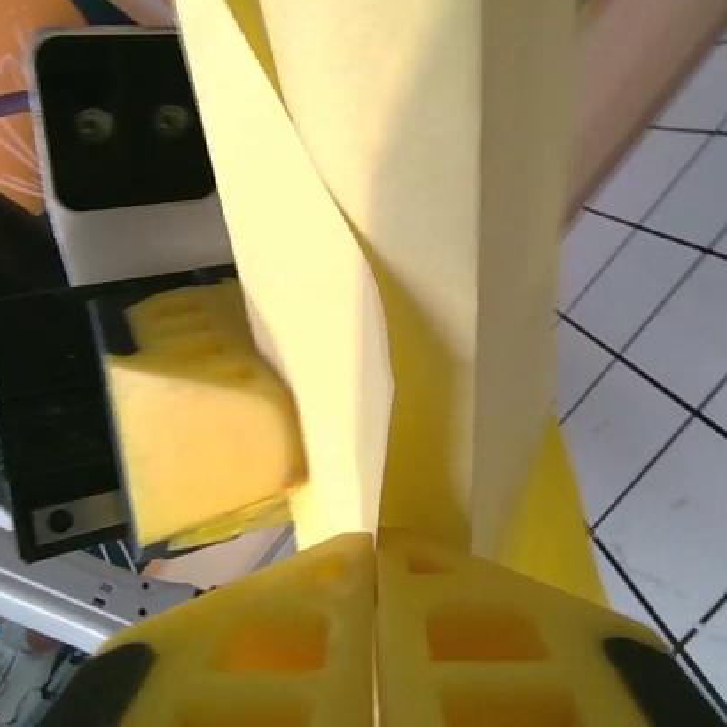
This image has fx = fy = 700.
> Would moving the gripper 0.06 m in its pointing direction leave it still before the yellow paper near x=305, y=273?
No
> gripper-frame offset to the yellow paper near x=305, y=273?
Left 0.010 m, up 0.030 m, forward 0.029 m
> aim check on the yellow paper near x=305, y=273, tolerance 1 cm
No
